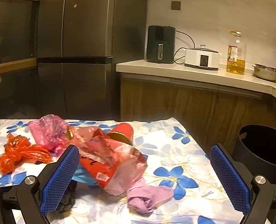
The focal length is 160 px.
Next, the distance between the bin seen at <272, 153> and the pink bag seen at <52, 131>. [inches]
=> About 26.3in.
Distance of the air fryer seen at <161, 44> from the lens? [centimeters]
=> Depth: 109.8cm.
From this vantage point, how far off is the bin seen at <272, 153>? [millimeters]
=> The bin seen at <272, 153> sits about 380mm away.
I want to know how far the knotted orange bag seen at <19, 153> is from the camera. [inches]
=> Somewhere near 11.3in.
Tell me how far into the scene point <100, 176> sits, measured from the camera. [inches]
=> Roughly 9.2in from the viewpoint.
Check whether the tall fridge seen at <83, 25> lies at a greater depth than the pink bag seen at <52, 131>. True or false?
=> true
